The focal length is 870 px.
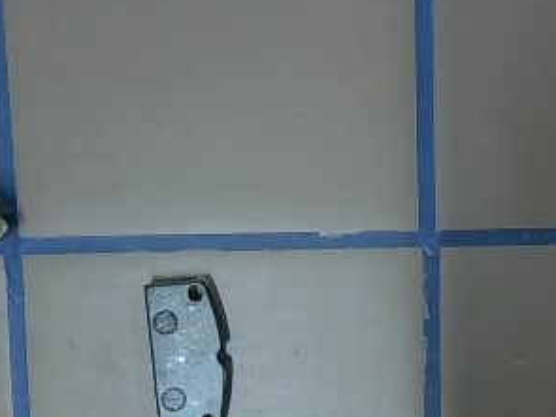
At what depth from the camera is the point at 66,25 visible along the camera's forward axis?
0.517 metres

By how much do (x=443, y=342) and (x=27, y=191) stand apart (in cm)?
25.3

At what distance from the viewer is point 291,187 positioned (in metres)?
0.505

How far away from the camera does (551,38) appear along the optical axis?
48.2 centimetres

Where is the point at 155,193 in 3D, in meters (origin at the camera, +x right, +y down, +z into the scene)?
(-0.069, -0.008, 0.515)

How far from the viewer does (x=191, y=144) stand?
0.511 metres

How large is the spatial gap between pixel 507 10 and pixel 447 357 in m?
0.200

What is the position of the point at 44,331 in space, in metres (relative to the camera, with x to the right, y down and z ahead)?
(-0.134, 0.072, 0.527)

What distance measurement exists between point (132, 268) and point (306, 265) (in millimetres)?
100

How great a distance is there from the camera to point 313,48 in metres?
0.499

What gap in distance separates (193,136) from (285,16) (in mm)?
85

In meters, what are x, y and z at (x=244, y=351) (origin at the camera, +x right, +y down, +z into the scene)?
(-0.020, 0.083, 0.512)

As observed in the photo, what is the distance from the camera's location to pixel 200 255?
513 millimetres

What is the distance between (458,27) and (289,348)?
20.7 centimetres

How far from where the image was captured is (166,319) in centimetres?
50.7

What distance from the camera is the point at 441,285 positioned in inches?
19.50

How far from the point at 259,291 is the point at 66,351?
0.385 ft

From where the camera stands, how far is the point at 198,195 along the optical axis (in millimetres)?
512
